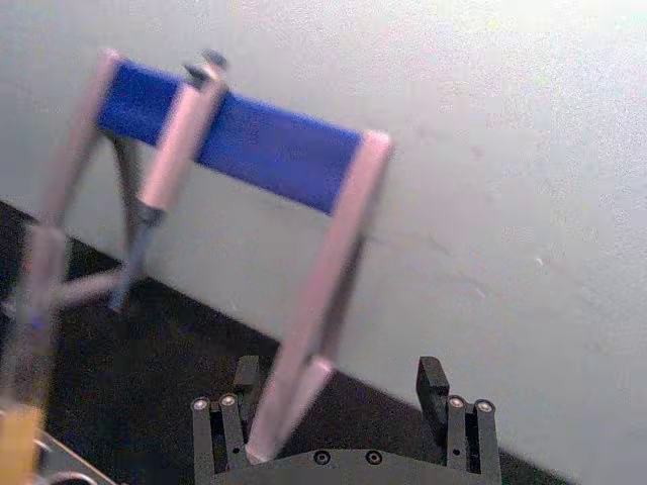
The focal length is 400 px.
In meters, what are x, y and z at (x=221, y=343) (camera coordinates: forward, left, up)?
(0.452, 0.113, -0.114)

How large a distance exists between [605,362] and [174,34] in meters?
0.580

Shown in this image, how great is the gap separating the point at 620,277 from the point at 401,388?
0.243 meters

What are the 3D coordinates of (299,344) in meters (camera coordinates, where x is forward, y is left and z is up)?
(0.306, 0.016, -0.078)

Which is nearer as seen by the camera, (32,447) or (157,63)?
(32,447)

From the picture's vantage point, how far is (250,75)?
1.454 feet

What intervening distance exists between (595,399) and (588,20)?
1.144 feet

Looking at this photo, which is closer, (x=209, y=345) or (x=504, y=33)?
(x=504, y=33)

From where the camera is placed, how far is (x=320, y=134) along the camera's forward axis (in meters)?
0.313

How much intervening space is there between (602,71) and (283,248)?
1.144 ft

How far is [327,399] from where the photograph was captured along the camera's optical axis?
411 millimetres

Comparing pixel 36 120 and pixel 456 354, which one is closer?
pixel 456 354

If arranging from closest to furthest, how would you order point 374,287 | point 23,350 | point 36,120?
point 23,350, point 374,287, point 36,120

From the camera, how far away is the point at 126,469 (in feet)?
0.930

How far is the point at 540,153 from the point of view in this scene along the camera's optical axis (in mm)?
364

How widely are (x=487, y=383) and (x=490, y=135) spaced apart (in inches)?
10.00

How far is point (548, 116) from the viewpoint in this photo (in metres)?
0.356

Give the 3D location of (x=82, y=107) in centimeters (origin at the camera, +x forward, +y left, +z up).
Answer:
(37.2, 22.5, 12.8)

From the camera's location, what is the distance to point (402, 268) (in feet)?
1.398

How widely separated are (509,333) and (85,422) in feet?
1.279

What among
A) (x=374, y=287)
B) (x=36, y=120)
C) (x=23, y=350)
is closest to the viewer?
(x=23, y=350)

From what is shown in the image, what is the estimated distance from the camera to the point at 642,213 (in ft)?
1.142

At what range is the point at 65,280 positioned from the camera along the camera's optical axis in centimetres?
48.0
